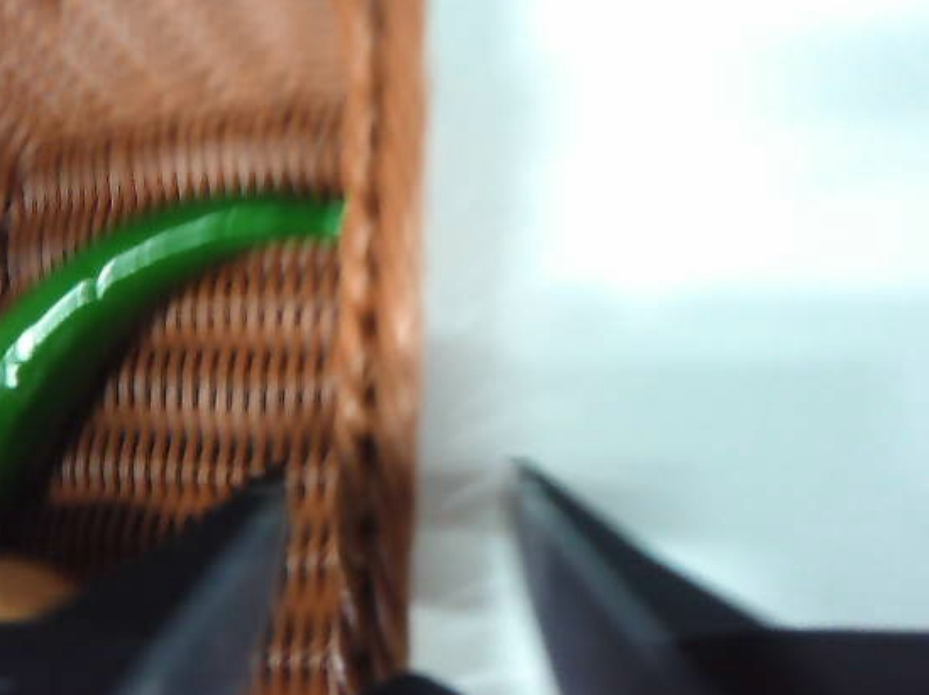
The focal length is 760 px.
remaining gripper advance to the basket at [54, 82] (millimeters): 114
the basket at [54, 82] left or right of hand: left
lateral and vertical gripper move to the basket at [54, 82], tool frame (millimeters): left 98 / up 60
